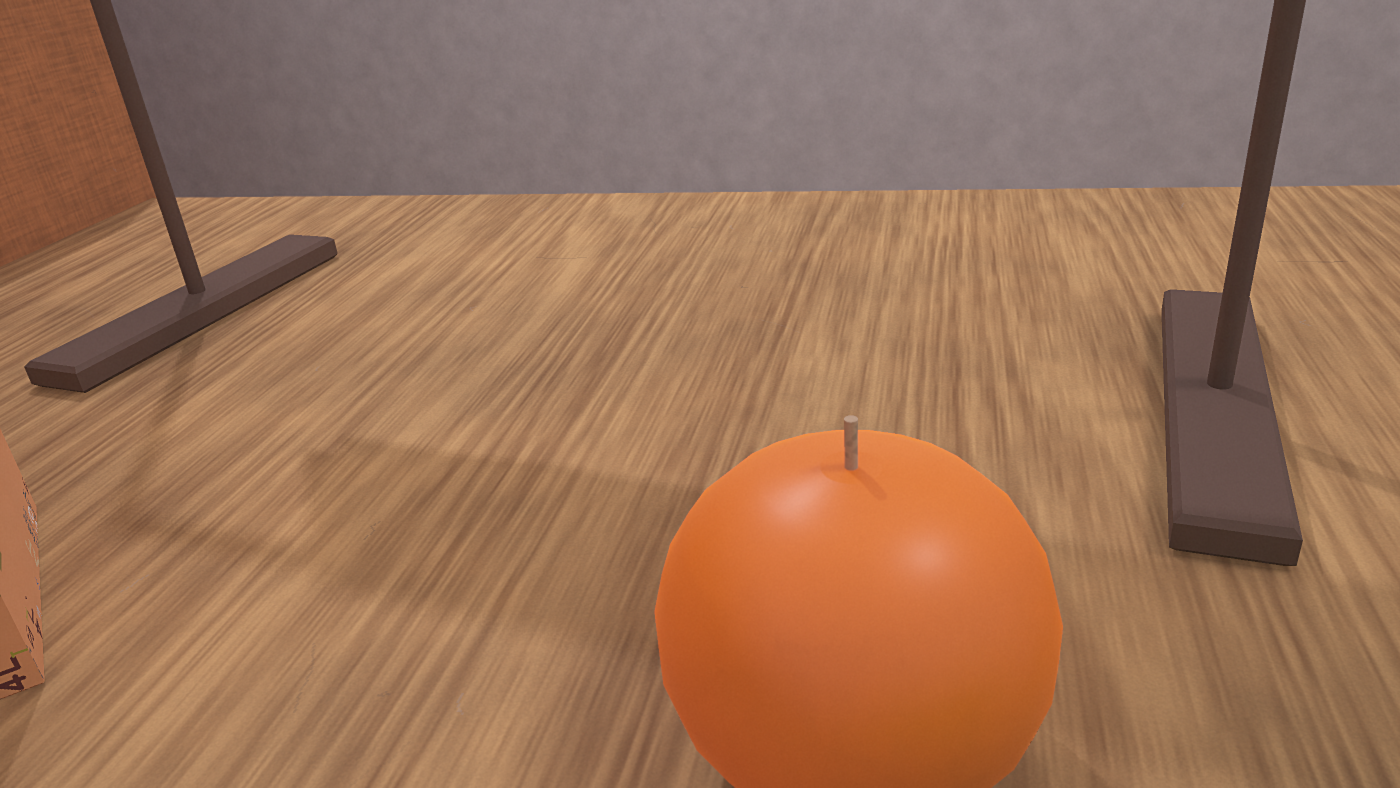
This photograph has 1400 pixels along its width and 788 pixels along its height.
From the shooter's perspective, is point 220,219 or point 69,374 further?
point 220,219

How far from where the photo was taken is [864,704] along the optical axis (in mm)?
165

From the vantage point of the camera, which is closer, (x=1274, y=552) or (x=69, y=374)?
(x=1274, y=552)

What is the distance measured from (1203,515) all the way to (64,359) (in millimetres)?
424

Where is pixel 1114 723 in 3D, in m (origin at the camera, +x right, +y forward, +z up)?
(0.091, 0.222, -0.072)

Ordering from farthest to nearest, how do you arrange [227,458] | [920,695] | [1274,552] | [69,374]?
[69,374], [227,458], [1274,552], [920,695]

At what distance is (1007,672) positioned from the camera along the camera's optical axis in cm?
17.1

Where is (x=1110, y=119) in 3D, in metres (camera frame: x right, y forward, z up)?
(0.958, 2.367, 0.641)

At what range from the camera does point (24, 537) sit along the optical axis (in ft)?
0.984

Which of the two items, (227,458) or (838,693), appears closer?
(838,693)

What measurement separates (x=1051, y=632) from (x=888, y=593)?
0.036 m

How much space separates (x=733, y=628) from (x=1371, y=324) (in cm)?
32.8

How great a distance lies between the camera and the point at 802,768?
0.172 meters

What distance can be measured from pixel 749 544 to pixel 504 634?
0.361 feet

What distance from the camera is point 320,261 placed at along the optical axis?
53.0 centimetres

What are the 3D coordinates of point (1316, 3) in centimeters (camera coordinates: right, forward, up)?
(128.6, 211.6, 81.5)

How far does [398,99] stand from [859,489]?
3.188 meters

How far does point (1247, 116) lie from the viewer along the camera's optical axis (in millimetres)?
2259

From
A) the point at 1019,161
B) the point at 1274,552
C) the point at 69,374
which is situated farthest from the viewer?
the point at 1019,161

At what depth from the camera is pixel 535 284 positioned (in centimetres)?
48.5

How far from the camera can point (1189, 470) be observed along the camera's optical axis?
0.284m

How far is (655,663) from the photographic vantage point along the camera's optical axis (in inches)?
9.84
